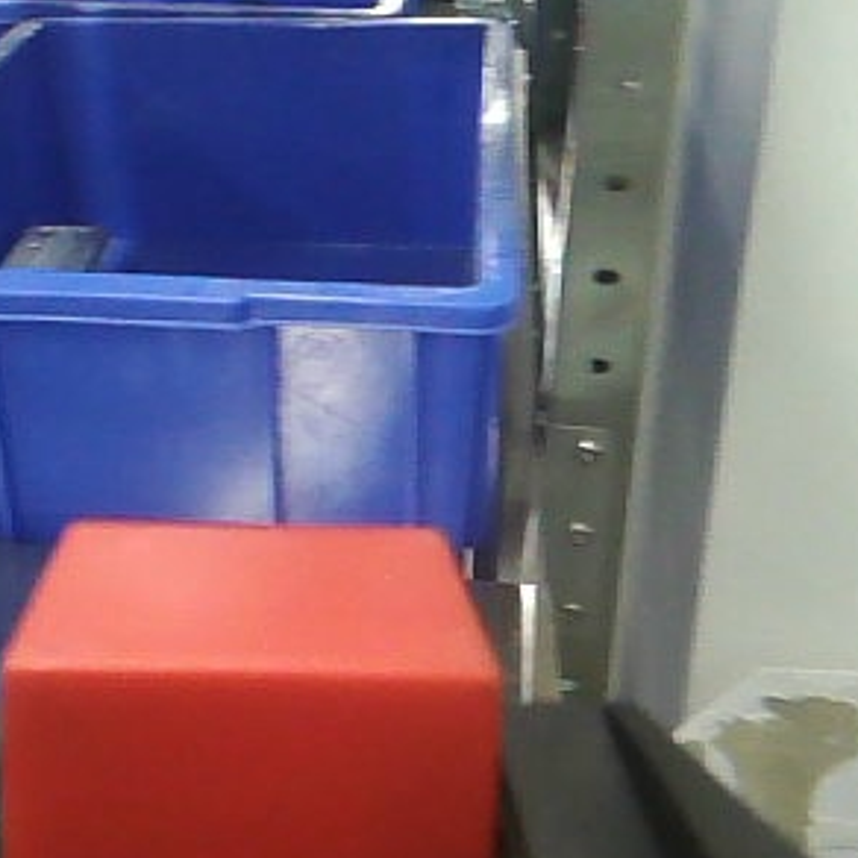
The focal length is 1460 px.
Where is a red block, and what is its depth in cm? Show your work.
Pixel: (254, 712)
Opposite edges: (4, 813), (494, 824)
Span in the image = √((494 - 4)² + (824 - 813)²) = 490 px
Real span ≈ 3.2 cm
Distance from the camera = focal length × real span / span in the image = 1460 × 3.2 / 490 = 9.5 cm
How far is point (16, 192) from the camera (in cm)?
97.9
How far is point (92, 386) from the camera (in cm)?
66.5
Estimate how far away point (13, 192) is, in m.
0.979
